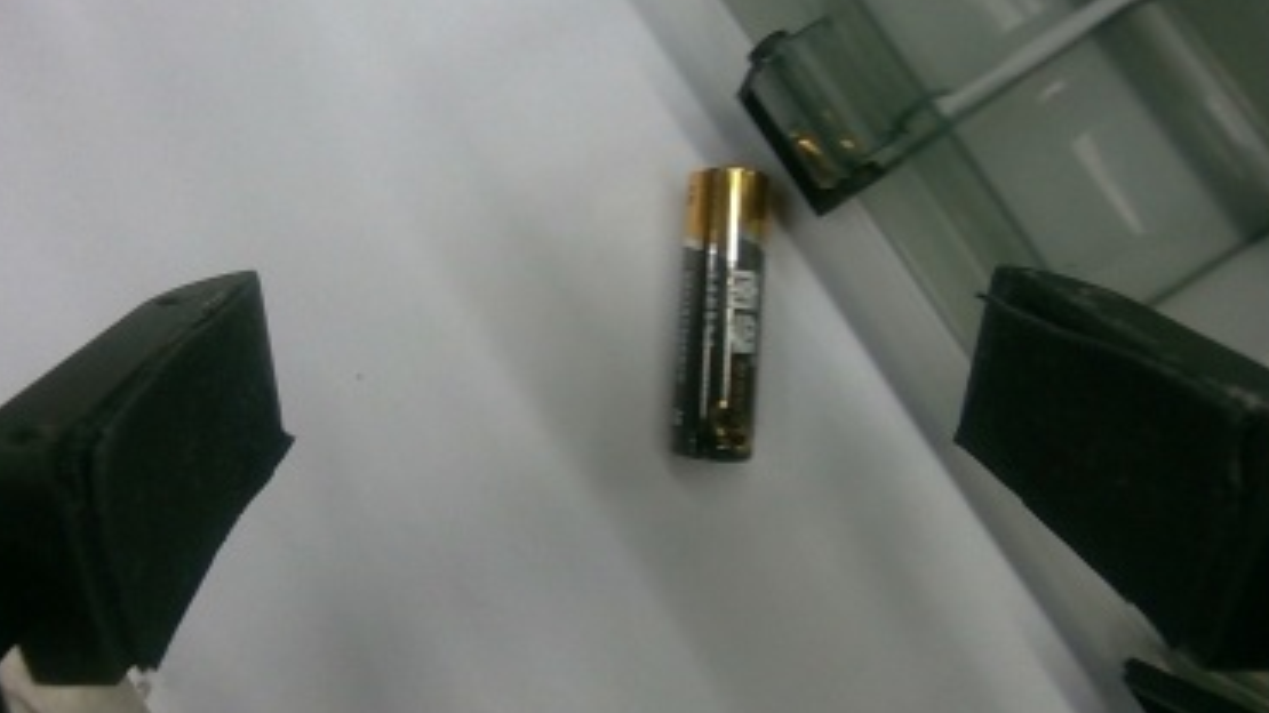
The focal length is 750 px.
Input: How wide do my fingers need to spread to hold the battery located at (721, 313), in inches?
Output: Around 0.5 in
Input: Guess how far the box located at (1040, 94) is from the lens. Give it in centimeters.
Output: Around 13.3 cm
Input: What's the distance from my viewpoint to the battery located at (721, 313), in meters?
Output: Around 0.123 m
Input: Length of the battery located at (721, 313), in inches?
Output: Around 1.9 in
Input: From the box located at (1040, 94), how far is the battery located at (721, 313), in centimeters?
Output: Around 7.2 cm
